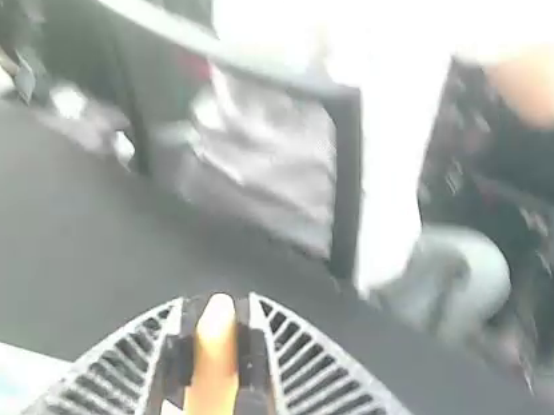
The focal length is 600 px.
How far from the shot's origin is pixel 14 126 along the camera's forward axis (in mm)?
658

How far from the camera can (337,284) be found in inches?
21.86

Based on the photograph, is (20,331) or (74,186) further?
(74,186)

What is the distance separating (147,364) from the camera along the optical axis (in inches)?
4.10

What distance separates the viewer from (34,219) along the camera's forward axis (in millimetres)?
537

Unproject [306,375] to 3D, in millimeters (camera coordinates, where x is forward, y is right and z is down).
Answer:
(102, 5, 28)

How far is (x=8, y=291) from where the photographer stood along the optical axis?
0.462m

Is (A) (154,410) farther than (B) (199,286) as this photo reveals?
No

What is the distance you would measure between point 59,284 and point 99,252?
0.051m

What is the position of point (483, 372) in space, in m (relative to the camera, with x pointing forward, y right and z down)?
(0.506, 0.169, 0.136)

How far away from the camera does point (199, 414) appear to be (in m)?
0.131

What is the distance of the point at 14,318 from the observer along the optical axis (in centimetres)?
44.2

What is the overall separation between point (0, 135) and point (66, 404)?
613 millimetres

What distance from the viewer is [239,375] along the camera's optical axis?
0.132 m

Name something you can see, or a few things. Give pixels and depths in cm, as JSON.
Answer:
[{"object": "slim orange stick", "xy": [208, 396], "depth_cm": 12.9}]

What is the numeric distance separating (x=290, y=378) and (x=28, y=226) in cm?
48.0

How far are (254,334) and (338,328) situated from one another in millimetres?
400

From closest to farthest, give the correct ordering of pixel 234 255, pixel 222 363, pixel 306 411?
1. pixel 306 411
2. pixel 222 363
3. pixel 234 255
